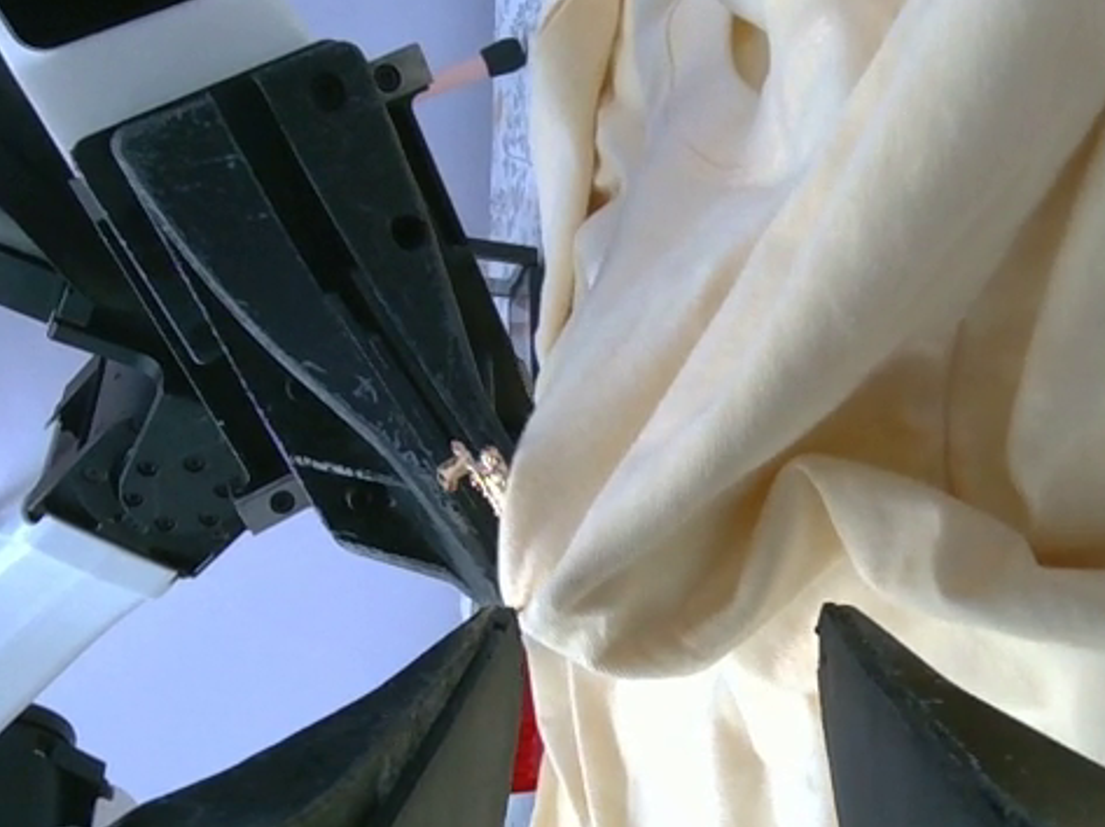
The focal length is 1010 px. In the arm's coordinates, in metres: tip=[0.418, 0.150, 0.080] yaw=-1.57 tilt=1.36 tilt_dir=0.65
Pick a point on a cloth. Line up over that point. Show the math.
Cloth: pixel (1099, 328)
Spot straight below the gripper: (928, 610)
Offset right in the picture ≈ 0.010 m
Offset up in the picture ≈ 0.045 m
Picture right, in the arm's axes = (cos(yaw), sin(yaw)) = (cos(-1.57), sin(-1.57)) = (0.001, -1.000)
Picture up, in the arm's axes = (-sin(yaw), cos(yaw)) = (1.000, 0.001)
Move = offset right · picture right + offset up · picture up = 0.010 · (0.001, -1.000) + 0.045 · (1.000, 0.001) = (0.045, -0.010) m
Target = tip + move = (0.418, 0.150) + (0.045, -0.010) = (0.463, 0.140) m
Length of the move = √(0.045² + (-0.010)²) = 0.046 m
Already lined up (within 0.02 m)? 0.046 ≥ 0.02, so no
